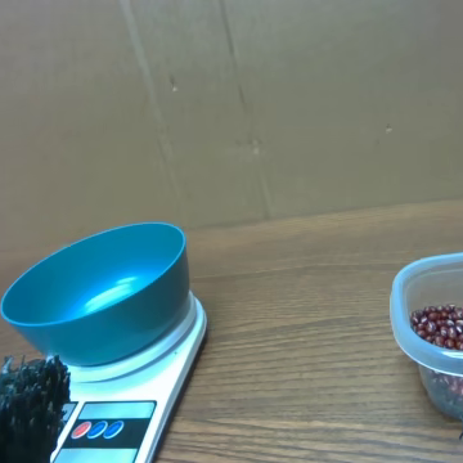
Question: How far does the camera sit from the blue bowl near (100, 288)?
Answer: 45.0 cm.

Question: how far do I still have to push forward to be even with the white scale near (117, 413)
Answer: 16.3 cm.

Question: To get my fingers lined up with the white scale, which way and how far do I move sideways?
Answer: Left by 12.2 cm.

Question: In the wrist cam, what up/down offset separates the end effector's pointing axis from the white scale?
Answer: Down by 19.4 cm.

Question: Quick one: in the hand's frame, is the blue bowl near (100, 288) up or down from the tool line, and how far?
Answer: Down by 17.4 cm.

